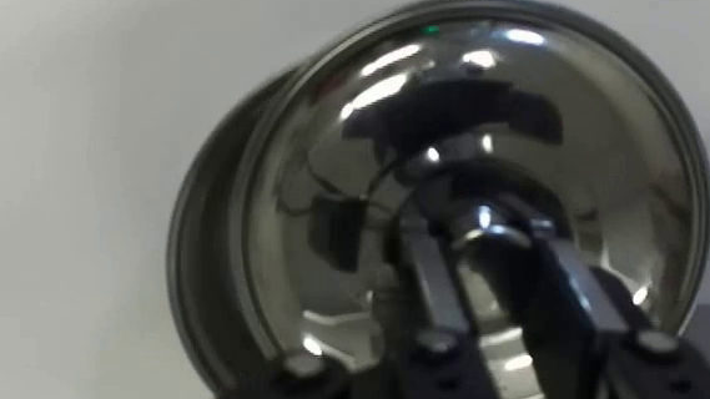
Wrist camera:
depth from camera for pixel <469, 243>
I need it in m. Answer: about 0.172 m
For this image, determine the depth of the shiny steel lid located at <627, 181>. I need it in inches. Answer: about 7.2 in
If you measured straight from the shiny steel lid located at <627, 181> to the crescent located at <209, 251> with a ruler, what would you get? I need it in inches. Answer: about 3.4 in
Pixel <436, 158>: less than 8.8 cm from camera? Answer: nope
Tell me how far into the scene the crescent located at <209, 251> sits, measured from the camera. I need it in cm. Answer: about 19.5 cm
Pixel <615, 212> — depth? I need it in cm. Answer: about 18.4 cm
